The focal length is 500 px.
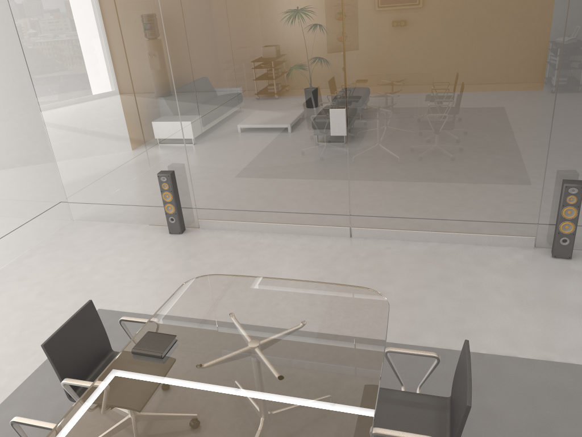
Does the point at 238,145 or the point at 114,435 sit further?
the point at 238,145

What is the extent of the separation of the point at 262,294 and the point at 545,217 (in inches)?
114

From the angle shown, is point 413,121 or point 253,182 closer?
point 413,121

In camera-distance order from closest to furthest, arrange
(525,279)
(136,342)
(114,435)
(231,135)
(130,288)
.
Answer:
(114,435) → (136,342) → (525,279) → (130,288) → (231,135)

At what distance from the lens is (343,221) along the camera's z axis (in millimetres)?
5102

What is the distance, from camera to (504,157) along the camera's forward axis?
14.4ft

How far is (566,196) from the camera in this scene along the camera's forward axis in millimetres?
4220

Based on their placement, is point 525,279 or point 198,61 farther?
point 198,61

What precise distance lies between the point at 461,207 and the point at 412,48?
152 centimetres

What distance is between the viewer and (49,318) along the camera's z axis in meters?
4.28

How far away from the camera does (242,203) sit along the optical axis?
5.34m

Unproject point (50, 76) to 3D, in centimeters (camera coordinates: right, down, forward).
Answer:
(-255, -150, 534)

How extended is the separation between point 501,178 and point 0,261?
16.3 feet

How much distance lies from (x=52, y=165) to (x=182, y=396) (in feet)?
14.3

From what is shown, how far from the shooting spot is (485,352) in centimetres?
347

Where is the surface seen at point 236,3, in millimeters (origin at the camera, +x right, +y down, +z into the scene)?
(-480, -1903, 4458)

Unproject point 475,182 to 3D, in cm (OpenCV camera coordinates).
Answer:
(167, -33, 456)

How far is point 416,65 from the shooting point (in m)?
4.27

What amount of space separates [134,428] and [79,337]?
2.97ft

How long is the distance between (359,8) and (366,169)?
143 cm

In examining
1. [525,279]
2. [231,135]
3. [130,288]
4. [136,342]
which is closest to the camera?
[136,342]

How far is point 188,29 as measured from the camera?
4683 millimetres

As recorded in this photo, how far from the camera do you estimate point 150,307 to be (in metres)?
4.31
